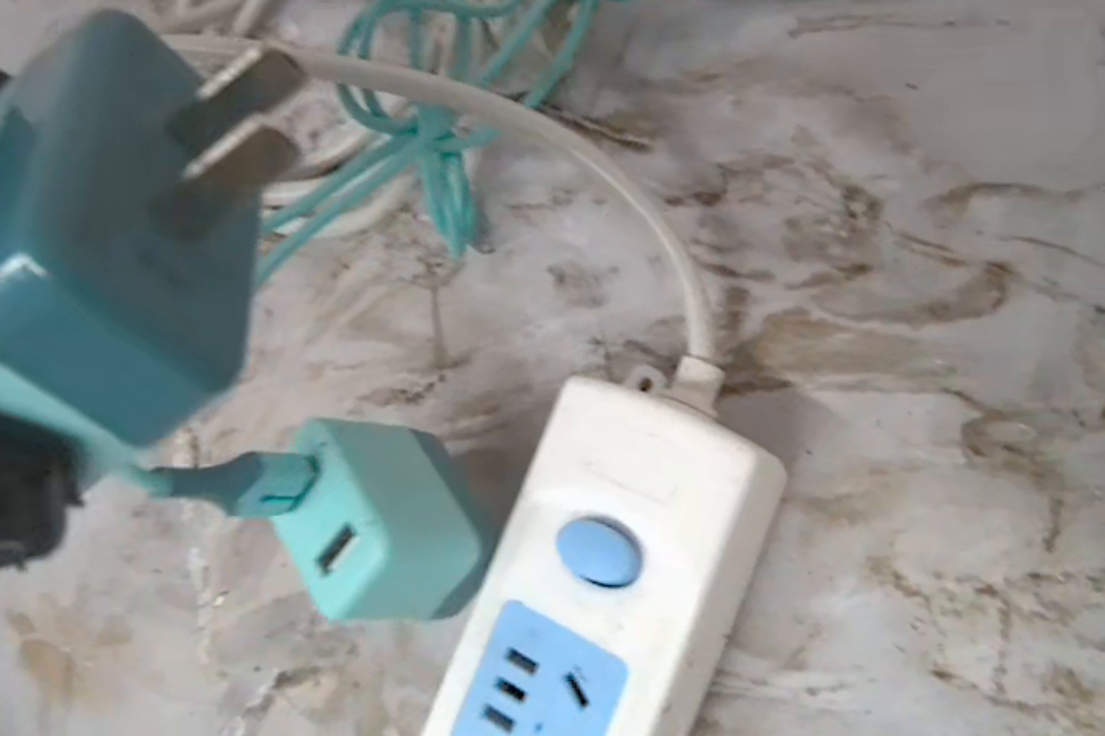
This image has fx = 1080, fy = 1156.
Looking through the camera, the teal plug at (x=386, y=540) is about 22 cm away.
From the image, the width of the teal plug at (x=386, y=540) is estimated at 5 cm.
